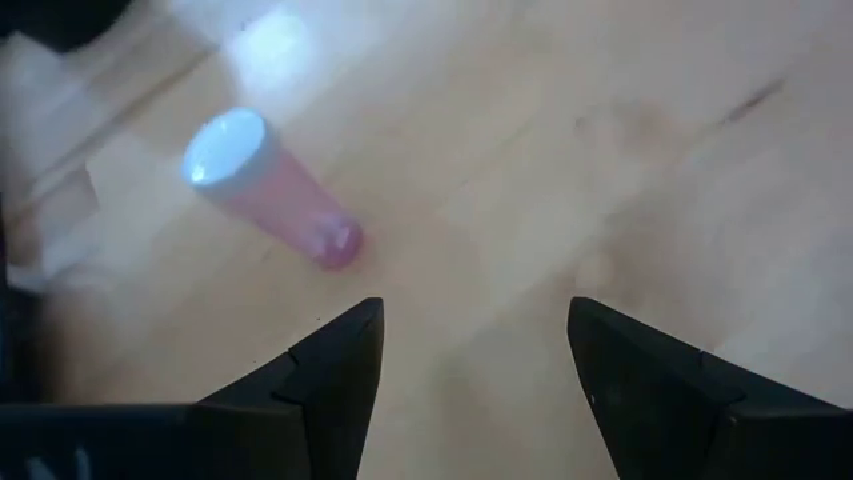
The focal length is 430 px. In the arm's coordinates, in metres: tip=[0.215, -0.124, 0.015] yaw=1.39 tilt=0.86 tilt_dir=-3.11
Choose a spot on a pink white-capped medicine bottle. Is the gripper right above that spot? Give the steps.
Pink white-capped medicine bottle: at (244, 172)
Where the gripper would land: (485, 346)
Offset right in the image ≈ -0.052 m
Offset up in the image ≈ 0.033 m
Image right, in the arm's axes = (cos(yaw), sin(yaw)) = (cos(1.39), sin(1.39)) = (0.180, 0.984)
Image up, in the arm's axes = (-sin(yaw), cos(yaw)) = (-0.984, 0.180)
Move = offset right · image right + offset up · image up = -0.052 · (0.180, 0.984) + 0.033 · (-0.984, 0.180) = (-0.042, -0.045) m
Goal = tip + move = (0.215, -0.124) + (-0.042, -0.045) = (0.173, -0.169) m
Distance to move = √((-0.042)² + (-0.045)²) = 0.062 m
Lined up (within 0.02 m)? 0.062 ≥ 0.02, so no
